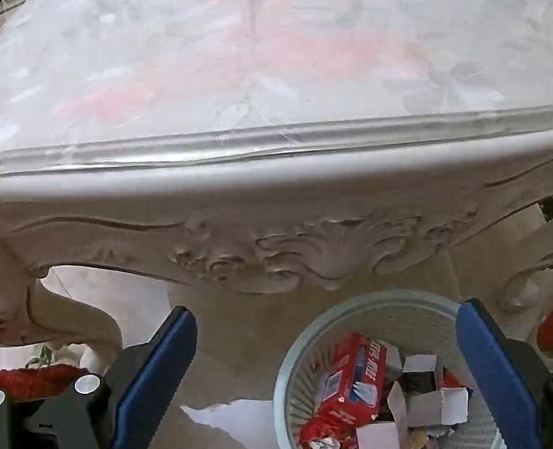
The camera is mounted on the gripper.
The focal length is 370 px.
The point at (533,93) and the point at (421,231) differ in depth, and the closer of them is the point at (533,93).
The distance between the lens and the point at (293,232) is 9.9 in.
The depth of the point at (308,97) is 6.6 in.
